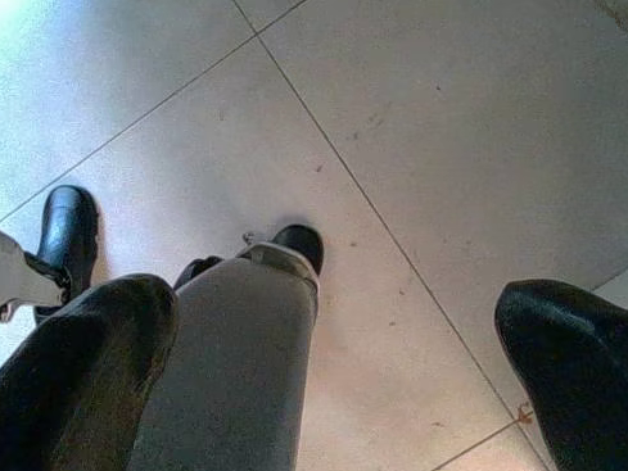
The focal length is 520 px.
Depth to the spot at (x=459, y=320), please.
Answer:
I'd say 625 millimetres.
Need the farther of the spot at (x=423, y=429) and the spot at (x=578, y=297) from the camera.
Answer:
It would be the spot at (x=423, y=429).
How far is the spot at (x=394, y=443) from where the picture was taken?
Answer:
Its depth is about 646 millimetres.
